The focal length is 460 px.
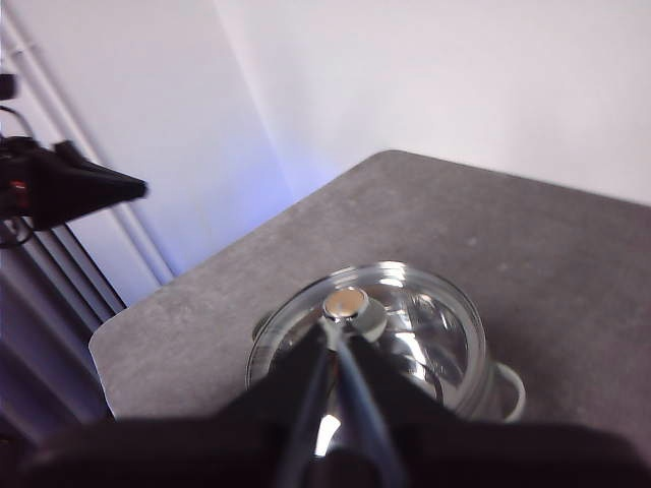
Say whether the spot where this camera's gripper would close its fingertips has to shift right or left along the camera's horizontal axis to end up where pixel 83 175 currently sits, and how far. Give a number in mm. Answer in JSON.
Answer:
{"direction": "left", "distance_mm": 186}

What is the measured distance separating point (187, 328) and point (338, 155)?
0.721 metres

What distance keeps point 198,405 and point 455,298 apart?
389 millimetres

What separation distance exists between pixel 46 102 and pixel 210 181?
49.8 centimetres

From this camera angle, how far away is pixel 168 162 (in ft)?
4.658

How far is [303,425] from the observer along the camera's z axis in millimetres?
84

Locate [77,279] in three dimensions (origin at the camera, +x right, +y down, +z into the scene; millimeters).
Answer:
(-748, 107, 1349)

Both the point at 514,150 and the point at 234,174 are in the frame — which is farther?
the point at 234,174

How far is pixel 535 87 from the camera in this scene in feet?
2.433

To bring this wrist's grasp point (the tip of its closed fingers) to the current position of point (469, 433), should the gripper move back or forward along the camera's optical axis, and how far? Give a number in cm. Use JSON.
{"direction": "back", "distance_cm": 7.7}

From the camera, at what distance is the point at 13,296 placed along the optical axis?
4.083 feet

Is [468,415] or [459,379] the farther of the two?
[459,379]

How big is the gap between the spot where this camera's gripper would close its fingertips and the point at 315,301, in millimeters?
406

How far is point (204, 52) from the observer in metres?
1.372

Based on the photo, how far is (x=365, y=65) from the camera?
1.025 meters

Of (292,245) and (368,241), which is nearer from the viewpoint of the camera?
(368,241)

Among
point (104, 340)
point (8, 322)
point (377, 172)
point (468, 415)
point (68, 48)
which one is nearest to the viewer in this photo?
point (468, 415)

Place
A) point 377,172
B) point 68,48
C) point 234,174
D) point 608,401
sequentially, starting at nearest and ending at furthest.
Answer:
point 608,401 → point 377,172 → point 68,48 → point 234,174

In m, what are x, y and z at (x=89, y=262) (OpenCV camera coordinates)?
(-0.726, 0.060, 1.368)

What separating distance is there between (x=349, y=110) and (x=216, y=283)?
0.571 metres

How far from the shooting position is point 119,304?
4.805 feet

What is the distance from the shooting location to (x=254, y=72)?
143.1 cm

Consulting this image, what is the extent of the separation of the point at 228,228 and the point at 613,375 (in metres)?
1.326

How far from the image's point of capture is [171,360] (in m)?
0.723

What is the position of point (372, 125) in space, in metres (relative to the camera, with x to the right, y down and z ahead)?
(0.096, -0.287, 1.124)

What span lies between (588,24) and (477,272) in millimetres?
373

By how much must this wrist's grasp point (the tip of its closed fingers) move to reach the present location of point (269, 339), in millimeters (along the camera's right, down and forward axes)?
(-71, 80, 370)
